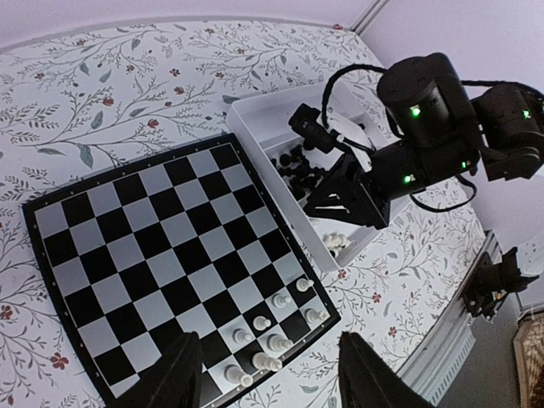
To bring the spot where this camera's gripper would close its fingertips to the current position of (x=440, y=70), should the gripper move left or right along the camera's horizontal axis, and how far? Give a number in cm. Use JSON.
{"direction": "right", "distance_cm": 13.0}

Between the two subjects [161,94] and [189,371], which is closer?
[189,371]

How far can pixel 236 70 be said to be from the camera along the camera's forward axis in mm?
460

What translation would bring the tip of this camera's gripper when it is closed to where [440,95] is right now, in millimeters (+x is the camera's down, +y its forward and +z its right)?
(-133, 95, 132)

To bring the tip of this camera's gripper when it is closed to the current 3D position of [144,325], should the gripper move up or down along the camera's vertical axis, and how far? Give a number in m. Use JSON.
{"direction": "down", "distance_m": 0.070}

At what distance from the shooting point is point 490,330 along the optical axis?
0.498m

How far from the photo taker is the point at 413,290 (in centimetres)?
43.4

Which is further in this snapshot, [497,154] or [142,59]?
[142,59]

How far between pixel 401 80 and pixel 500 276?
1.760ft

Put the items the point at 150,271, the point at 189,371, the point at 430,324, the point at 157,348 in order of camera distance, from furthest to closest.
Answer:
1. the point at 430,324
2. the point at 150,271
3. the point at 157,348
4. the point at 189,371

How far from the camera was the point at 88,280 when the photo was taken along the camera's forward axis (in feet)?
0.781

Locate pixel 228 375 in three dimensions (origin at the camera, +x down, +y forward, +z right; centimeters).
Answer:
(17.6, 25.3, -4.2)

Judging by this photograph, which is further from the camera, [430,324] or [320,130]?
[430,324]

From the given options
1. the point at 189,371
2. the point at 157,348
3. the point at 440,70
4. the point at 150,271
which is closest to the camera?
the point at 189,371

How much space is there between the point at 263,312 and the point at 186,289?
8.7cm

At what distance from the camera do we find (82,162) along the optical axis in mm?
293

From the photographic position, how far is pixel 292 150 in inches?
16.84

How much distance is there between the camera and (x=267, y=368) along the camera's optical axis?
0.252m

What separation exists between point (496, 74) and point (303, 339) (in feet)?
2.440

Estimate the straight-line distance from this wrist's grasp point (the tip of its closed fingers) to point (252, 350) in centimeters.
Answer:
21.5

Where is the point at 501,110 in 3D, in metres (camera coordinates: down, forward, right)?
(-0.079, 0.193, 0.206)

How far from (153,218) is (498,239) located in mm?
875

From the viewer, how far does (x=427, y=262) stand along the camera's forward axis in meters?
0.476

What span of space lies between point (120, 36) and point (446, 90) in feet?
1.556

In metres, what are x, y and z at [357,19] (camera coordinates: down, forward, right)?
(-0.557, 0.752, 0.271)

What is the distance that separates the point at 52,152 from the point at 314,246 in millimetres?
341

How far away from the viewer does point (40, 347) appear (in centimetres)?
20.0
